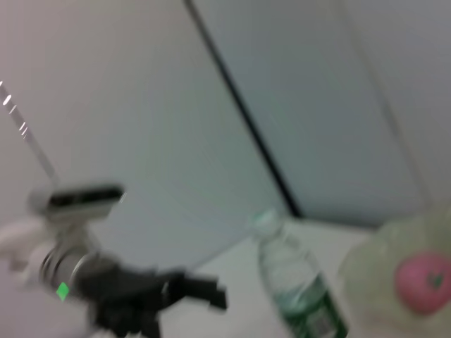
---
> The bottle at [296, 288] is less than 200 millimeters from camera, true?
no
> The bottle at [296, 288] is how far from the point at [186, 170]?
Best guess: 503 millimeters.
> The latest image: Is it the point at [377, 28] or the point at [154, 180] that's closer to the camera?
Should be the point at [377, 28].
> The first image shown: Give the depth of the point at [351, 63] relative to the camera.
Roughly 566 millimeters.
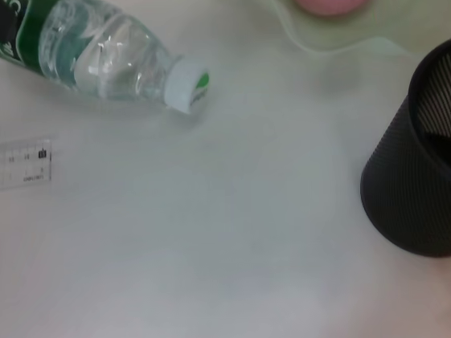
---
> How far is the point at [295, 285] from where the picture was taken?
277 millimeters from the camera.
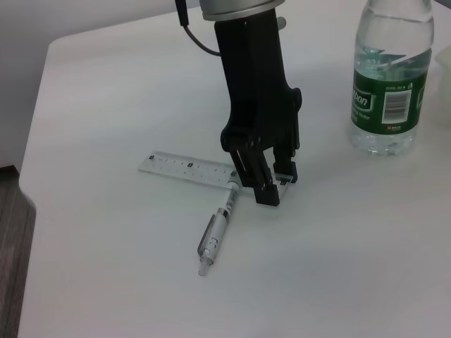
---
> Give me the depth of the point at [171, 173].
It's about 419 millimeters away.
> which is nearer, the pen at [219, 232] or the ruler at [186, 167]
It looks like the pen is nearer.
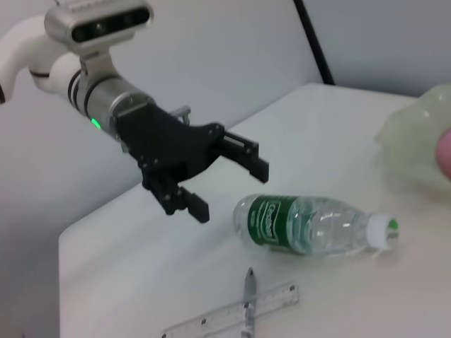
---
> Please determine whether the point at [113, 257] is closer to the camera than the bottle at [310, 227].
no
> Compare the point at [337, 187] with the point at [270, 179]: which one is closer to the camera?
I'd say the point at [337, 187].
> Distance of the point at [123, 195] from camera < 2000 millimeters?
yes
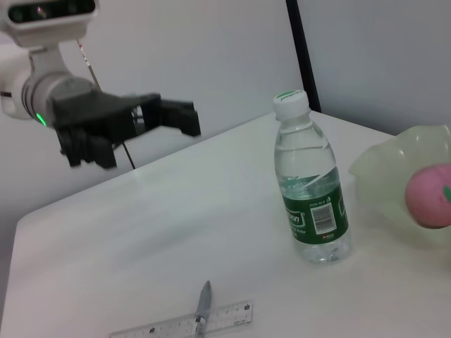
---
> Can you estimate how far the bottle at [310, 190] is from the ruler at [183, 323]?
Just about 177 millimeters.
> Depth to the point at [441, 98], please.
It's about 578 millimeters away.
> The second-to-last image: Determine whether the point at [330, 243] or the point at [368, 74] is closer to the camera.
The point at [330, 243] is closest.
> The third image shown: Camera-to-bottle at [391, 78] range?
Somewhere near 341 millimeters.
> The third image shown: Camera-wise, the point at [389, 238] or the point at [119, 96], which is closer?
Looks like the point at [389, 238].
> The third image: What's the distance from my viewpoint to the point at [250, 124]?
The camera is 305 millimeters from the point at [250, 124].
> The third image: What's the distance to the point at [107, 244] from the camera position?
Close to 360 millimeters.
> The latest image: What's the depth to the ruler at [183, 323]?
Roughly 416 millimeters.
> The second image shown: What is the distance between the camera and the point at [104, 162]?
Around 313 millimeters.
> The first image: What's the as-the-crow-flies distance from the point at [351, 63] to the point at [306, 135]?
Looks like 206 millimeters.
